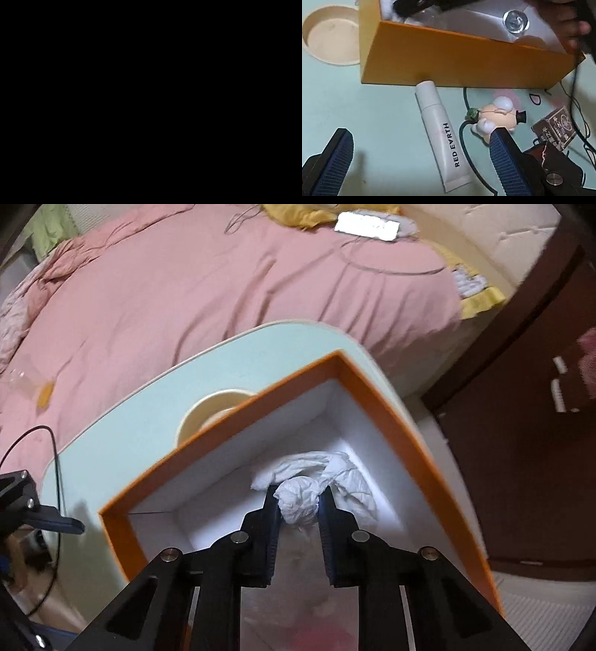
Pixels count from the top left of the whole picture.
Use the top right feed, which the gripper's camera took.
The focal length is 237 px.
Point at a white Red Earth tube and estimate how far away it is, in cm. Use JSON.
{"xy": [441, 139], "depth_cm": 16.9}
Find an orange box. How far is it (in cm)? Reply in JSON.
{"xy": [452, 59], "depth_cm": 17.9}
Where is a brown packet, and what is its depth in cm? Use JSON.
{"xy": [556, 126], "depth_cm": 20.2}
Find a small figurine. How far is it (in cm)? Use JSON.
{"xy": [495, 116], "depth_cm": 17.4}
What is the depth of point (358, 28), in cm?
23.3
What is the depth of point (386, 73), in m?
0.180
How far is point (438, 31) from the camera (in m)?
0.150
